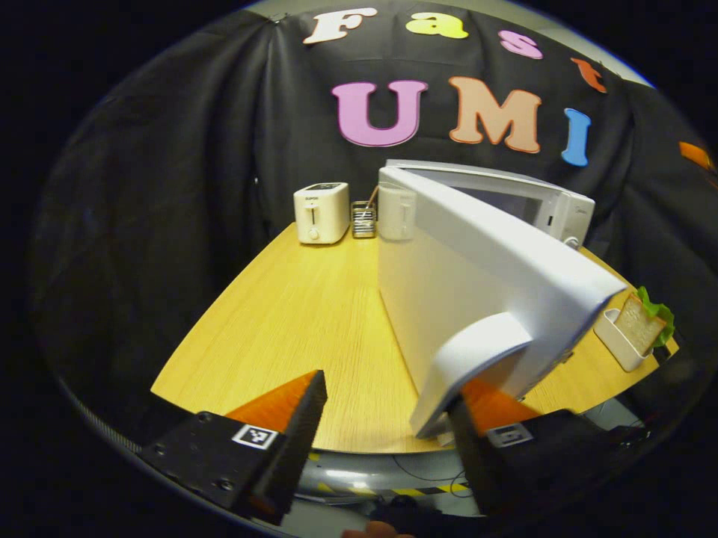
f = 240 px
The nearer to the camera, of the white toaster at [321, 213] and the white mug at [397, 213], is the white mug.
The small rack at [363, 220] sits 65.3 cm from the camera.
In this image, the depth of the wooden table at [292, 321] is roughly 36.1 cm.
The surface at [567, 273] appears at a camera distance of 6.4 cm.
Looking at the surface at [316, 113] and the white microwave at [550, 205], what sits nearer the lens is the white microwave at [550, 205].
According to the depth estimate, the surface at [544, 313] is 7.2 cm from the camera.
